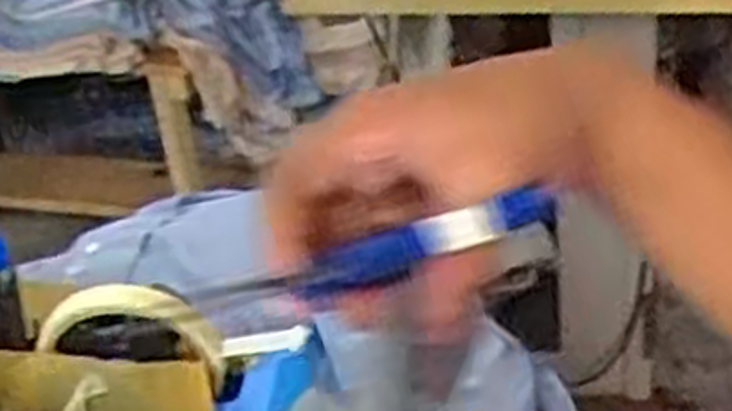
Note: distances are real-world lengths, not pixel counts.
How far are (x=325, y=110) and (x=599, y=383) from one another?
0.508m

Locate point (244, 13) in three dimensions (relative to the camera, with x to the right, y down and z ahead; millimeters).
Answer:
(-159, -251, 1672)

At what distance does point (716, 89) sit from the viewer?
1.475 m

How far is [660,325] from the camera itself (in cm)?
166.1

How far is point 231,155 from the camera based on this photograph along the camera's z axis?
2.034 metres

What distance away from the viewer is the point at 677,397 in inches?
65.78

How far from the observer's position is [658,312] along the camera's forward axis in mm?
1656

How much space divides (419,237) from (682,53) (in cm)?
113.2

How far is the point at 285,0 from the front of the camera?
1289 millimetres

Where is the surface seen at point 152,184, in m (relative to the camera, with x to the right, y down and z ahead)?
(-0.346, -0.034, 2.077)

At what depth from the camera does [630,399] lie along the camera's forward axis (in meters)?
1.681

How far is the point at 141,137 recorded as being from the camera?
6.905ft

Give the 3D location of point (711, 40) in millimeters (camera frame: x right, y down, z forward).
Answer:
(390, -187, 1453)

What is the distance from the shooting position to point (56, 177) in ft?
6.511
